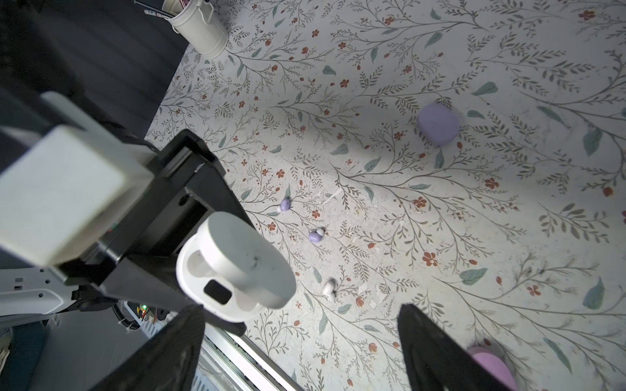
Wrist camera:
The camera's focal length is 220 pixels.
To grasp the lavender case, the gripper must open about 2.4 inches.
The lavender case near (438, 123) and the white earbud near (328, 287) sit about 10.9 inches from each other.
